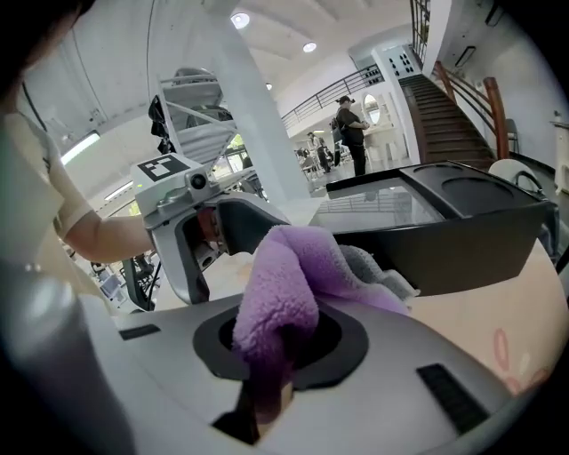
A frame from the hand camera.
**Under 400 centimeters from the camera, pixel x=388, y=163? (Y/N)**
Y

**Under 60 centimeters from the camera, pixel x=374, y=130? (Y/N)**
N

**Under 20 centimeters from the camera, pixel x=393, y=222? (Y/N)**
Y

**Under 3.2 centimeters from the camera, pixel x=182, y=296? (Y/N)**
N

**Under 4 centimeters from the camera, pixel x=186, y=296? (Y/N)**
N

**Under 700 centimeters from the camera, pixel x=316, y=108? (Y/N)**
Y

